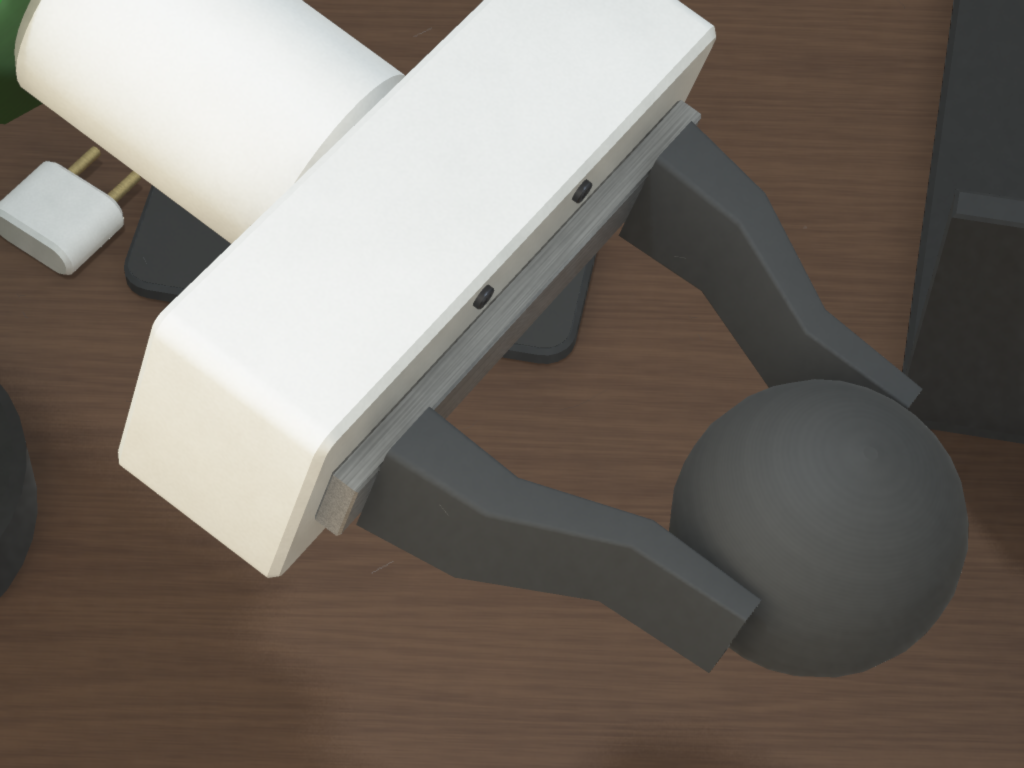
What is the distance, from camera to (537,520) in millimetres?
513

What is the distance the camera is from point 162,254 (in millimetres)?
992

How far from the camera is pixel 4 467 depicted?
0.91 metres

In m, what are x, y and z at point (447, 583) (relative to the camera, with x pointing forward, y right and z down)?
(0.925, -0.021, 0.065)

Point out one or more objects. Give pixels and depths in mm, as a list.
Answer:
- ball (826,524): 514 mm

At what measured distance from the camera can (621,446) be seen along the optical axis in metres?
0.96

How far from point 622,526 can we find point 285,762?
0.39 m

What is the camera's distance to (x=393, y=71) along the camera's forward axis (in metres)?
0.55

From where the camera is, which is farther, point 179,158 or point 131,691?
point 131,691

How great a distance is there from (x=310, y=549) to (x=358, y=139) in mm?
415

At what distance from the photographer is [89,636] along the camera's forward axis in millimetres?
913

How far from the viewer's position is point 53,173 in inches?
39.45

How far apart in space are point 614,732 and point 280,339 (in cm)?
41.5

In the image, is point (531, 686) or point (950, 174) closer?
point (531, 686)

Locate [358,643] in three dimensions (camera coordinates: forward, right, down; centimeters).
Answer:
(91.2, -4.9, 8.3)

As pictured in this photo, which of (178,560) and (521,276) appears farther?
(178,560)

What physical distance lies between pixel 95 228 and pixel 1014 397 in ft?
1.06

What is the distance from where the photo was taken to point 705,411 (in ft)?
3.16
